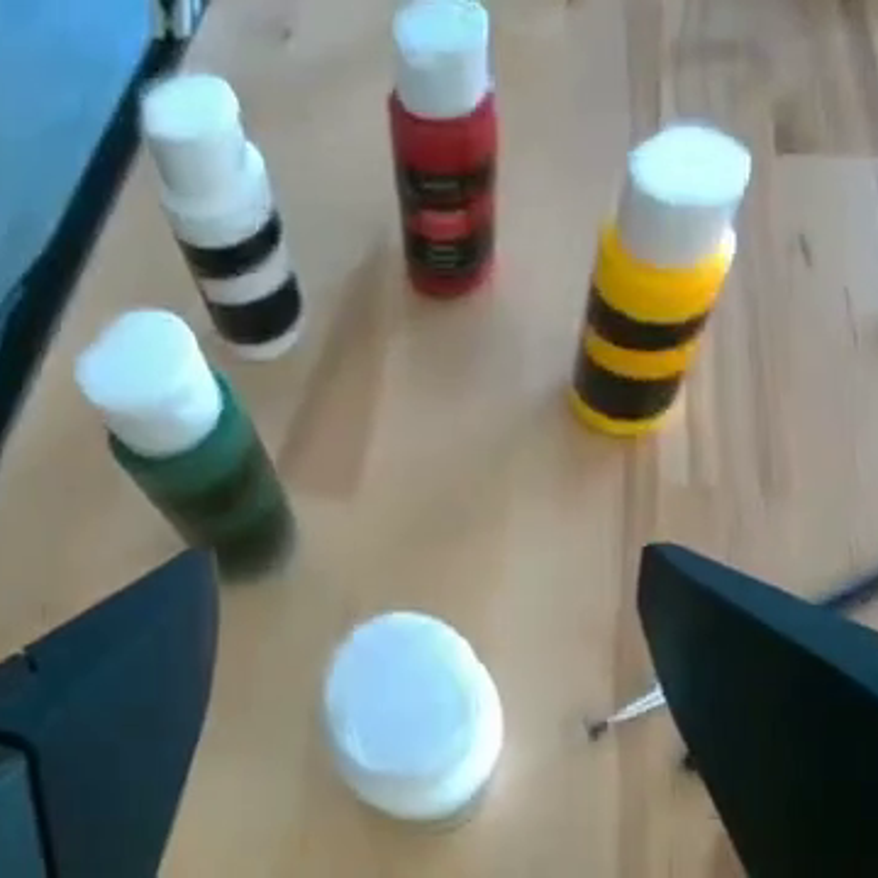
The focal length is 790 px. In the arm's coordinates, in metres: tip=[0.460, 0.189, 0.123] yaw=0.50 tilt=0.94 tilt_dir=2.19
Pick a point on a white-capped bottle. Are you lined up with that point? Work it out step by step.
White-capped bottle: at (410, 710)
Spot straight below the gripper: (460, 641)
Gap right in the image ~ -0.008 m
Gap up in the image ~ -0.011 m
Image right, in the arm's axes = (cos(yaw), sin(yaw)) = (cos(0.50), sin(0.50)) = (0.878, 0.479)
Image up, in the arm's axes = (-sin(yaw), cos(yaw)) = (-0.479, 0.878)
Move = gap right * image right + gap up * image up = -0.008 * (0.878, 0.479) + (-0.011) * (-0.479, 0.878) = (-0.002, -0.013) m
New position = tip + move = (0.460, 0.189) + (-0.002, -0.013) = (0.458, 0.176) m
Length of the move = sqrt((-0.002)**2 + (-0.013)**2) = 0.013 m
Lined up (within 0.02 m)? 0.013 < 0.02, so yes
